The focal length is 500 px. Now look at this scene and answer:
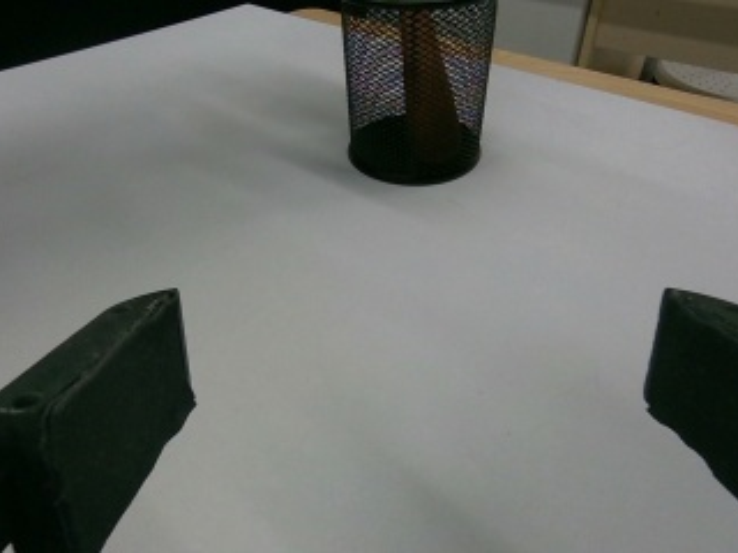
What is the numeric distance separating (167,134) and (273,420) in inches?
9.99

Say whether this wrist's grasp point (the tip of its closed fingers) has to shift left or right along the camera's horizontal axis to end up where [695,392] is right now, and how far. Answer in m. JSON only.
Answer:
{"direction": "right", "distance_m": 0.043}

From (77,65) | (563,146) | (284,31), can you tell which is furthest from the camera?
(284,31)

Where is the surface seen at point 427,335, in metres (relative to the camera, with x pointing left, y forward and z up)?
(-0.024, 0.207, -0.024)

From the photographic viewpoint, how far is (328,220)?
0.269 meters

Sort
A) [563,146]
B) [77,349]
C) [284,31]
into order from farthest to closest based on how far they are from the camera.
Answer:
[284,31] → [563,146] → [77,349]

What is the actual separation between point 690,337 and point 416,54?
204 mm

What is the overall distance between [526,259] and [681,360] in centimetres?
16.1

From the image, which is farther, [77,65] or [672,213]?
[77,65]

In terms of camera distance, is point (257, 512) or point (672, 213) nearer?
point (257, 512)

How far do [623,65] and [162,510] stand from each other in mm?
1838

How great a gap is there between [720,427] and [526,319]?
5.36 inches

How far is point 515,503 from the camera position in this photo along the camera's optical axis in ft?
0.506

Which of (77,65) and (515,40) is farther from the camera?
(515,40)

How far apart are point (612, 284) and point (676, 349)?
15.3 cm

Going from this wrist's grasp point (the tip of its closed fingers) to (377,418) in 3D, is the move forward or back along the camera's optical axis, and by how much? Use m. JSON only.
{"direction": "forward", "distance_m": 0.066}

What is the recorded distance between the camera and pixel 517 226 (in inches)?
10.19

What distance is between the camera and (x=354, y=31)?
25.1 centimetres

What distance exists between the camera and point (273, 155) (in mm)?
325

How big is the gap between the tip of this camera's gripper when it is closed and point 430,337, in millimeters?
96

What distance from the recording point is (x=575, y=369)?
191 mm

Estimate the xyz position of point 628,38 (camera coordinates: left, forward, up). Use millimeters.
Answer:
(-672, 1283, 618)

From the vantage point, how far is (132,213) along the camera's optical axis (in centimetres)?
28.1

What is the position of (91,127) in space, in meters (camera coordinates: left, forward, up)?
(0.202, 0.365, 0.109)

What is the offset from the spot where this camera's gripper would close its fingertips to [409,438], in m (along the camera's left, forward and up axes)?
(-0.004, 0.060, -0.049)

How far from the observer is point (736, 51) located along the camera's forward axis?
1.145 m

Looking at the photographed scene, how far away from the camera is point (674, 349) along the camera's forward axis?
0.084 meters
